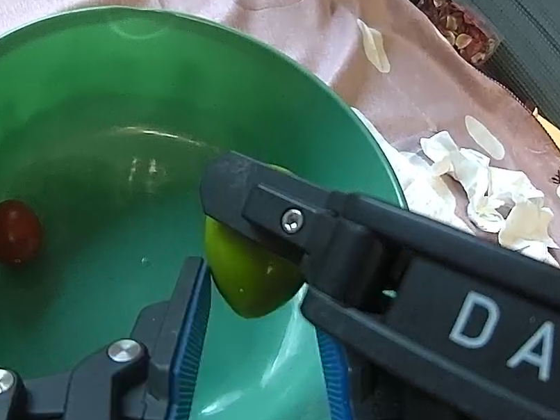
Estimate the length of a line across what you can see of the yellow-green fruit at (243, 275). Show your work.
Actual size: about 2.5 cm
Edge pixels: (205, 254), (286, 300)
Size in the image = sqrt((286 - 205)^2 + (300 - 254)^2) = 93 px
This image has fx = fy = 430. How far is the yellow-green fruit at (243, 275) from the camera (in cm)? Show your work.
Distance from the camera = focal length * actual size / size in the image = 430 * 2.5 / 93 = 11.6 cm
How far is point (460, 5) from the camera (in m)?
0.500
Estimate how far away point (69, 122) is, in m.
0.205
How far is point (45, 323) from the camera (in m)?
0.158
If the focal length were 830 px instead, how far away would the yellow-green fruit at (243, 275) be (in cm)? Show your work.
Distance from the camera = focal length * actual size / size in the image = 830 * 2.5 / 93 = 22.3 cm
